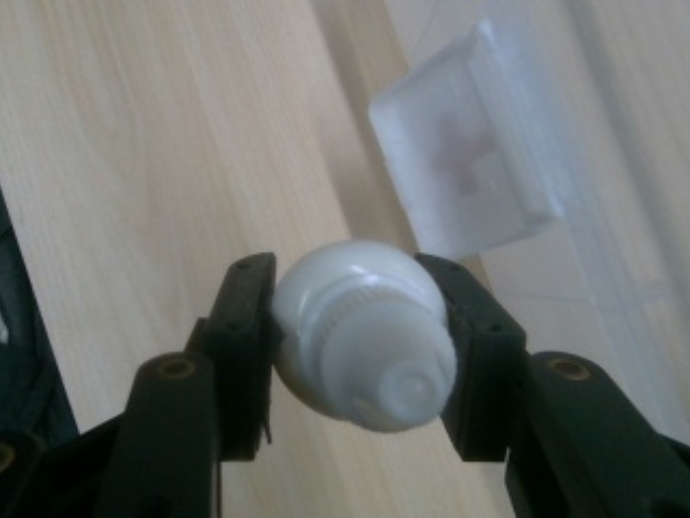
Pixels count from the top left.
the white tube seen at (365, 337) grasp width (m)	0.028
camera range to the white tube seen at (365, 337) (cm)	6.8
